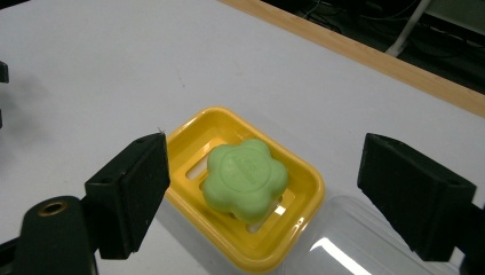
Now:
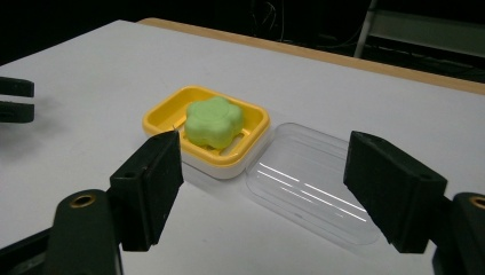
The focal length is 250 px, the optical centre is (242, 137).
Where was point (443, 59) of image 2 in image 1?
out of view
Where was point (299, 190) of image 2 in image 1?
out of view
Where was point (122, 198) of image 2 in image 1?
on the gripper
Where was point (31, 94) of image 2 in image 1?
[5, 79]
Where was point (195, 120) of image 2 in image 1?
[219, 184]
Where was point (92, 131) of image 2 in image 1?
[81, 146]
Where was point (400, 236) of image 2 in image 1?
on the gripper
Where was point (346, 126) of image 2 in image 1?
hidden
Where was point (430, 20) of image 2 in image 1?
out of view
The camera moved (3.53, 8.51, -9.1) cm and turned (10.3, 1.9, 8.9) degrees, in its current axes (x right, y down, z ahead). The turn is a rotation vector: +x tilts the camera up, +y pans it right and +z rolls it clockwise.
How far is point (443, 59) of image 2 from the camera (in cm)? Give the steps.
In image 1: out of view, so can't triangulate
Estimated depth ≈ 168.9 cm
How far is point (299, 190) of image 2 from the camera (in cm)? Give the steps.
In image 1: out of view, so can't triangulate
Estimated depth ≈ 24.3 cm
